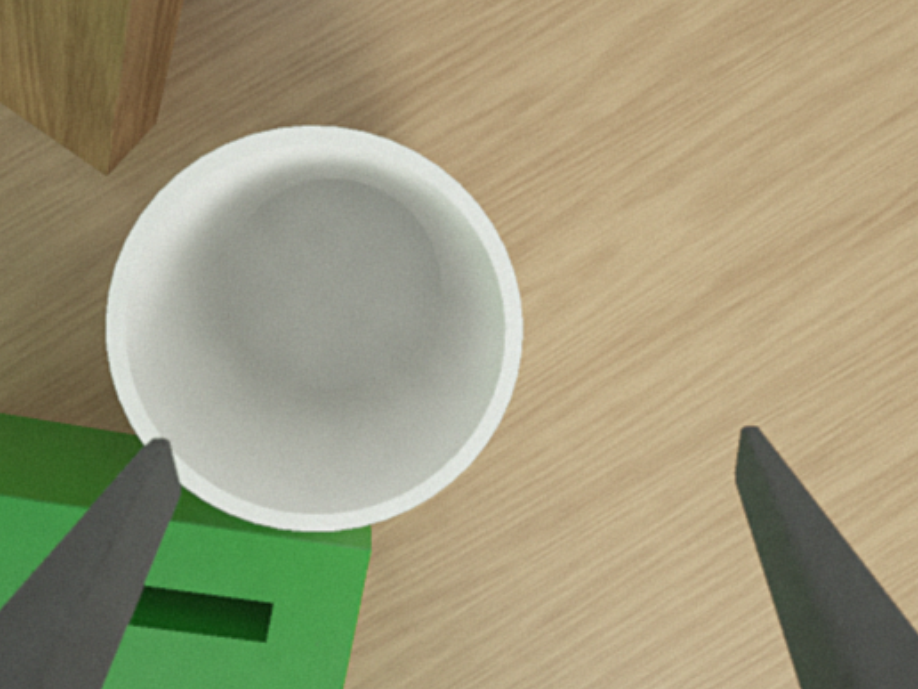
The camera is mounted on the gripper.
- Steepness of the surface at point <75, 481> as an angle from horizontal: 90°
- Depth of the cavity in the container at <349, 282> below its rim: 0.122 m
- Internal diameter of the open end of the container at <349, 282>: 0.083 m
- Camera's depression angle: 80°
